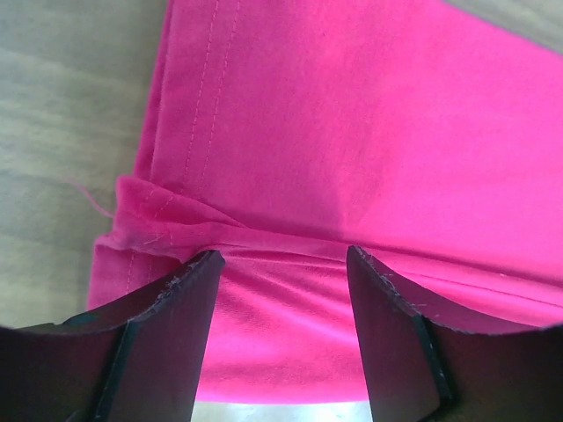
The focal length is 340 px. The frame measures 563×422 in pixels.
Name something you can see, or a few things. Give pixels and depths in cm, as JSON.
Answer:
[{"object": "double-stitched hem", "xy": [189, 133], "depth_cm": 13.3}]

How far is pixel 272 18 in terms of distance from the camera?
126 mm

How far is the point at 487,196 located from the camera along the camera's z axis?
17.3 cm

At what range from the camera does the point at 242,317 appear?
16.2 cm

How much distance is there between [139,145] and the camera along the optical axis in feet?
0.43

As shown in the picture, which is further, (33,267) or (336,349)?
(336,349)

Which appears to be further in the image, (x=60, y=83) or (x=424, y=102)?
(x=424, y=102)

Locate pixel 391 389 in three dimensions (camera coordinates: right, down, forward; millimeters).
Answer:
(29, 48, 89)

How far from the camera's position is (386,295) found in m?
0.09

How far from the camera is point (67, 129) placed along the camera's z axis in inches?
4.91

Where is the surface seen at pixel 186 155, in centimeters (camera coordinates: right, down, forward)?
(-3.8, -2.1, 13.5)

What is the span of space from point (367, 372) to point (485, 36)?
144mm

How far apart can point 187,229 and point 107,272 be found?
0.128 feet

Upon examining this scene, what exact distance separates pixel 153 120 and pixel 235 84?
1.34 inches

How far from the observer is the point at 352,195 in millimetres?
157

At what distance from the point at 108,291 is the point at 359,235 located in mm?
115

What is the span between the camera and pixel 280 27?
0.419 ft

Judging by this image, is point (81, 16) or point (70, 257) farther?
point (70, 257)
